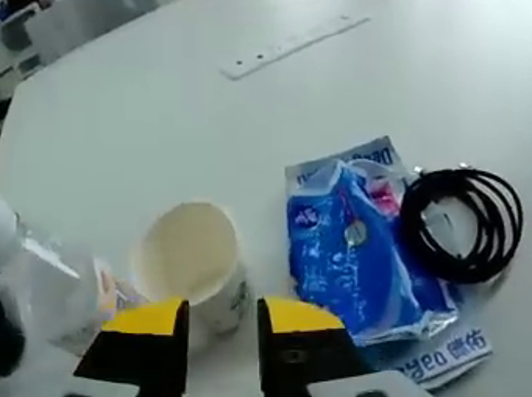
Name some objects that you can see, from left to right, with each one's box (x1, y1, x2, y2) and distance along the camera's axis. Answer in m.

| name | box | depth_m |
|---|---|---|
| white paper cup | [131, 202, 250, 333] | 0.197 |
| white power strip | [220, 16, 370, 79] | 0.494 |
| blue plastic packet | [287, 160, 457, 346] | 0.206 |
| black coiled cable | [399, 167, 524, 283] | 0.194 |

